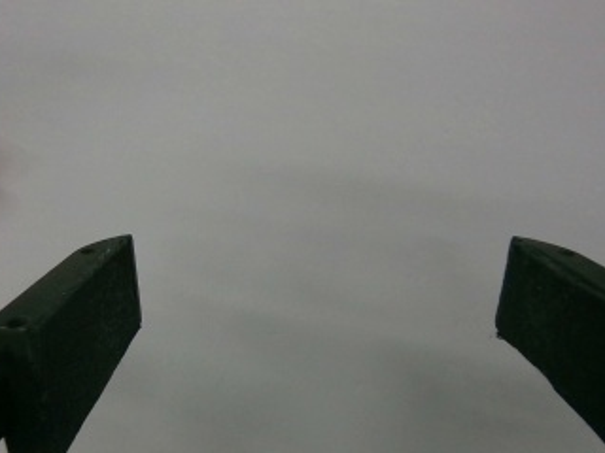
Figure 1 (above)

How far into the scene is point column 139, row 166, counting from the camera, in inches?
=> The camera's distance to point column 139, row 166 comes out to 6.5 inches.
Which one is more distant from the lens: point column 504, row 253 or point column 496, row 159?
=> Measured from the camera, the farther of point column 504, row 253 and point column 496, row 159 is point column 496, row 159.
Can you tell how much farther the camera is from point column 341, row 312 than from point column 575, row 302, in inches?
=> The distance from the camera to point column 341, row 312 exceeds that to point column 575, row 302 by 2.1 inches.
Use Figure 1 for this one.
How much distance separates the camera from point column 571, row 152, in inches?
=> Point column 571, row 152 lies at roughly 6.9 inches from the camera.
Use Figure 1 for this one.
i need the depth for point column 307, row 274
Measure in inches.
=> From the look of it, point column 307, row 274 is 5.4 inches from the camera.
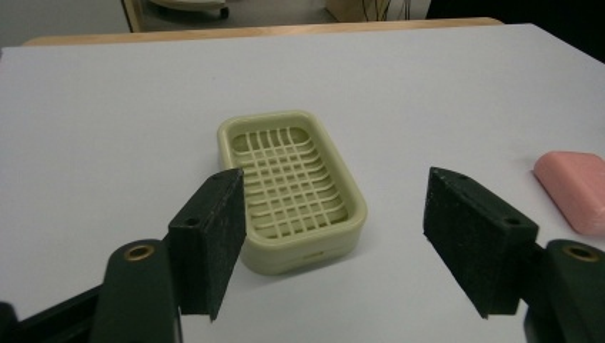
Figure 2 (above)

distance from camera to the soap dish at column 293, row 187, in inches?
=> The camera is separated from the soap dish at column 293, row 187 by 9.3 inches.
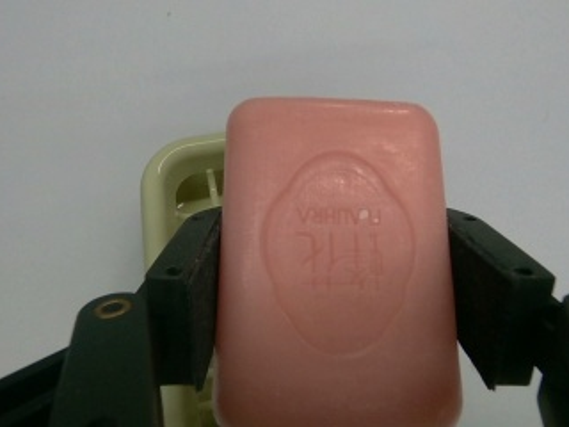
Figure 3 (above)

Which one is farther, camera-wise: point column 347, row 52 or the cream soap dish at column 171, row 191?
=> Seen from the camera, of point column 347, row 52 and the cream soap dish at column 171, row 191 the further one is point column 347, row 52.
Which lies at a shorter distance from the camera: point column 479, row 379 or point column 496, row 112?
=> Comparing how far point column 479, row 379 and point column 496, row 112 are from the camera, the nearer is point column 479, row 379.
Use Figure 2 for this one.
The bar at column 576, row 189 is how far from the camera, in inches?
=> The estimated depth of the bar at column 576, row 189 from the camera is 9.9 inches.
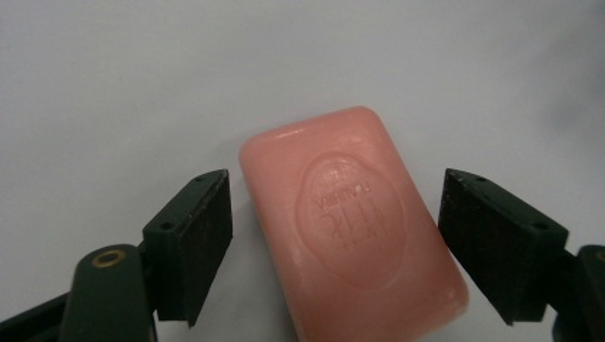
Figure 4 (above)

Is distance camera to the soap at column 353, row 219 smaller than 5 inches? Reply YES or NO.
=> YES
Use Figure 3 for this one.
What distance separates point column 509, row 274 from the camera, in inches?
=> The camera's distance to point column 509, row 274 comes out to 2.6 inches.
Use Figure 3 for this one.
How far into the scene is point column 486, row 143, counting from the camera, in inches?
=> From the lens, point column 486, row 143 is about 7.6 inches away.
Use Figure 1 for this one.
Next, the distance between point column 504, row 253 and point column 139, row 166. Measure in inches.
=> As the crow flies, point column 504, row 253 to point column 139, row 166 is 5.6 inches.
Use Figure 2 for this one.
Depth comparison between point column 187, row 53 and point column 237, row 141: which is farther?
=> Of point column 187, row 53 and point column 237, row 141, the one sitting further away is point column 187, row 53.
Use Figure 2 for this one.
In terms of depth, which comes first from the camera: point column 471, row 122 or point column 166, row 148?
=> Between point column 471, row 122 and point column 166, row 148, the lens is nearest to point column 166, row 148.
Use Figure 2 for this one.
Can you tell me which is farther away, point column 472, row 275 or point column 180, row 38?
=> Measured from the camera, the farther of point column 472, row 275 and point column 180, row 38 is point column 180, row 38.
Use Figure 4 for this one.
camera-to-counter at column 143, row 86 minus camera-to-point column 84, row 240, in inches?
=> From the camera, the counter at column 143, row 86 is more distant than point column 84, row 240 by 1.0 inches.
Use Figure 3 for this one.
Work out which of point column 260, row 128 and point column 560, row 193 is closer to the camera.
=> Comparing point column 260, row 128 and point column 560, row 193, the smaller distance from the camera belongs to point column 260, row 128.
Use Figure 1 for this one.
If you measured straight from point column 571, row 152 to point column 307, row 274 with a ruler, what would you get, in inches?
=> The distance of point column 571, row 152 from point column 307, row 274 is about 4.9 inches.
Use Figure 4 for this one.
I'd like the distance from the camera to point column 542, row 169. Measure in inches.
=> Point column 542, row 169 sits 5.4 inches from the camera.
